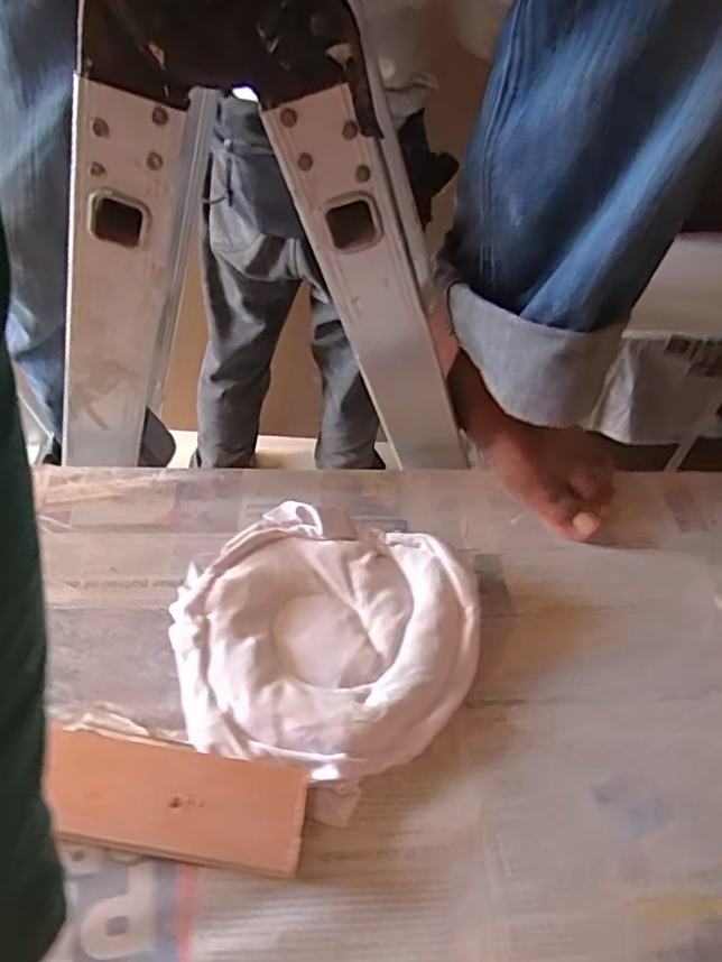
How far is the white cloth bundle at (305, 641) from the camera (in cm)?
43.3
